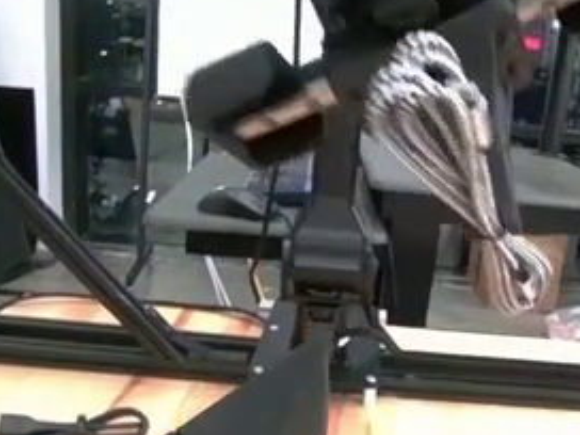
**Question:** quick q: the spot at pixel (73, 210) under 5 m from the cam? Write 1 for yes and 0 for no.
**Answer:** 1

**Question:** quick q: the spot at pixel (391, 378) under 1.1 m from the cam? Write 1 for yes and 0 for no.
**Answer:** 1

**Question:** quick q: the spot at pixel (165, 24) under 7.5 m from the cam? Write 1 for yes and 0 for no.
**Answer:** 1

